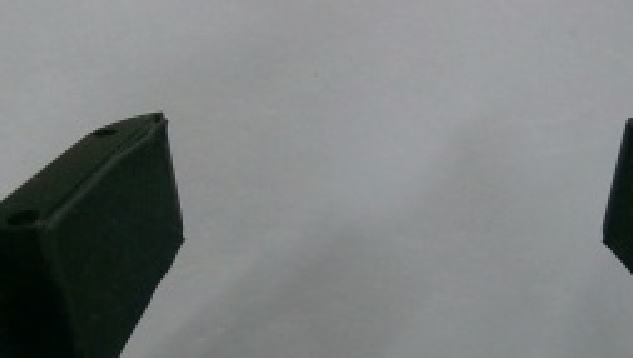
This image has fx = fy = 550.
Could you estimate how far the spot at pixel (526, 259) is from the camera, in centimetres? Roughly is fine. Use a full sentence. The spot at pixel (526, 259) sits 13 centimetres from the camera.
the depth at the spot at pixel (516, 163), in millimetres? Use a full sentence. The spot at pixel (516, 163) has a depth from the camera of 145 millimetres.
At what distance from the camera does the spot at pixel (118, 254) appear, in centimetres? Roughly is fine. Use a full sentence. The spot at pixel (118, 254) lies at roughly 8 centimetres from the camera.
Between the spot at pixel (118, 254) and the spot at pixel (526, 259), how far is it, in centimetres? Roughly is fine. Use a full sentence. A straight line from the spot at pixel (526, 259) to the spot at pixel (118, 254) would be 10 centimetres long.
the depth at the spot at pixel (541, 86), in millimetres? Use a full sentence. The distance between the lens and the spot at pixel (541, 86) is 155 millimetres.
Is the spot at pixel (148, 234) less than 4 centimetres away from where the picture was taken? no
